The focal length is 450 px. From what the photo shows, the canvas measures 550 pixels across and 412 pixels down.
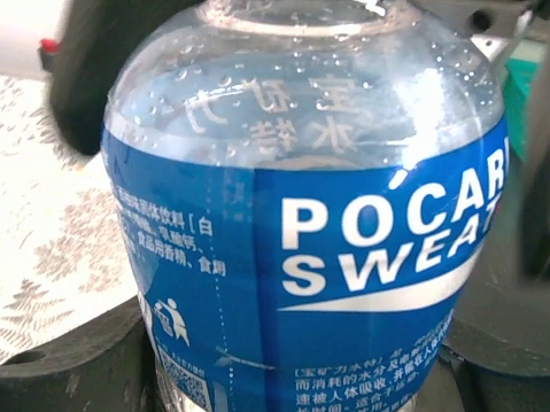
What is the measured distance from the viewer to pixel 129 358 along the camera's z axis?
0.274 ft

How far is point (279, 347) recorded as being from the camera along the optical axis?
6.3 cm

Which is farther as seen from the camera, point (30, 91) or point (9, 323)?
point (30, 91)

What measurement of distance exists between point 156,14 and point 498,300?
2.023 ft

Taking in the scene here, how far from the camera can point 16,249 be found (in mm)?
500

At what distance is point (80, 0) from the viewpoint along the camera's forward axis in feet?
0.280

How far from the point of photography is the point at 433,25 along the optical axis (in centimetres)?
6.6

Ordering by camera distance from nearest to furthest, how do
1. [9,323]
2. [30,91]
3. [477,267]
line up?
[9,323] → [477,267] → [30,91]

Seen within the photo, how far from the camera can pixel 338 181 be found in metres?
0.053

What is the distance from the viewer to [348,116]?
0.055 m

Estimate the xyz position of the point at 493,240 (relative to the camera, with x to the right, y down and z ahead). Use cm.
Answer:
(32.3, 5.1, 65.8)

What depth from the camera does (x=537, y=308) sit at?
23.49 inches

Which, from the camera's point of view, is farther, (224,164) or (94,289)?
(94,289)

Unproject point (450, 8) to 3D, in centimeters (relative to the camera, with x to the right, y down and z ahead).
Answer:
(5.1, -5.7, 13.0)

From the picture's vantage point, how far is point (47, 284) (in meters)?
0.482

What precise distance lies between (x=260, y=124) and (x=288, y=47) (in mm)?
13

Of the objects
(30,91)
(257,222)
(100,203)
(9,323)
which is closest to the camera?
(257,222)

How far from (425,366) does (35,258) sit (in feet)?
1.684

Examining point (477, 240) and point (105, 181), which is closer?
point (477, 240)

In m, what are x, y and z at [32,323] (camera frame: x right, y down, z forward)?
(-0.245, 0.119, 0.451)

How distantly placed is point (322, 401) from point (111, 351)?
3.6 centimetres

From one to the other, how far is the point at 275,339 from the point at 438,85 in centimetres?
4.1
